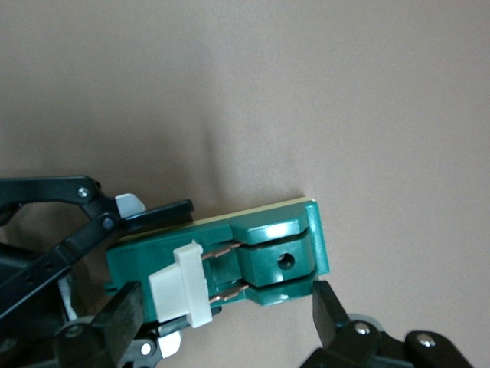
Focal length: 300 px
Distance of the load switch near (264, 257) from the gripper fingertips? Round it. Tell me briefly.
The distance from the fingertips to the load switch near (264, 257) is 4cm.
